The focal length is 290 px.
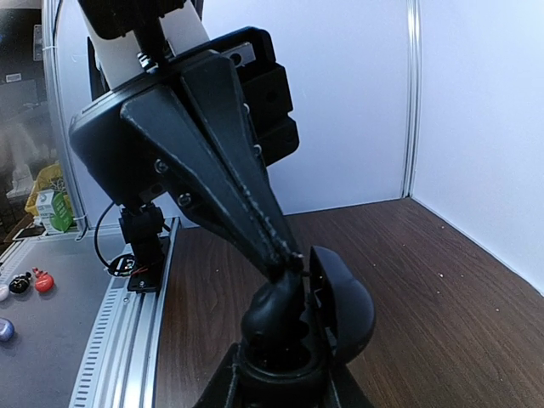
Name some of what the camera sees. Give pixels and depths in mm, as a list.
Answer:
- charging case (344, 306): 67 mm

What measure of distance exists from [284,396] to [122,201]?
0.108 meters

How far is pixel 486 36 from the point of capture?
467mm

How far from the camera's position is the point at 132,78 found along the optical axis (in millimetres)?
107

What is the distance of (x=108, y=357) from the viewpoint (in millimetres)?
345

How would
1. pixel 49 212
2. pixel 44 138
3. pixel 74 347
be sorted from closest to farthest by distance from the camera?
pixel 74 347, pixel 49 212, pixel 44 138

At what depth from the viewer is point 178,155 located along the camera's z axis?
8.2 cm

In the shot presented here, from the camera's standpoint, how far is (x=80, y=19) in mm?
506

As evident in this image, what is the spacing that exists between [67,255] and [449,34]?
3.794ft

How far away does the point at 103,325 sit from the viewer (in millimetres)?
402

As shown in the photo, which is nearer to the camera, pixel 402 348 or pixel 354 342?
pixel 354 342

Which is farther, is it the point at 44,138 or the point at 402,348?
the point at 44,138

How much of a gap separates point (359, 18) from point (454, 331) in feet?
2.530

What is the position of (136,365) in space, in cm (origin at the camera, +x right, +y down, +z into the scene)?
(-20.3, 23.7, 33.9)

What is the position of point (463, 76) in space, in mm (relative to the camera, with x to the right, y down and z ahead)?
(475, -319, 574)

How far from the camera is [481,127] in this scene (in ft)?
1.824

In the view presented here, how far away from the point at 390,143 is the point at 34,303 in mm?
1028

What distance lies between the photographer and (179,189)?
0.117m
